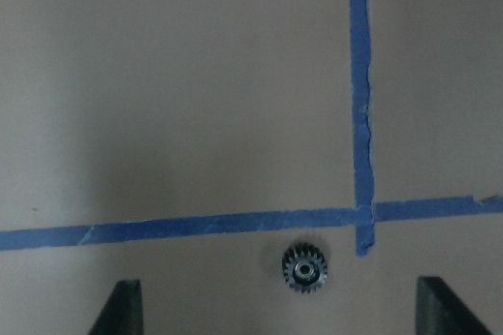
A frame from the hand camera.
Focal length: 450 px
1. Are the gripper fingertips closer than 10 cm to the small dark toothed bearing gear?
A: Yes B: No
A
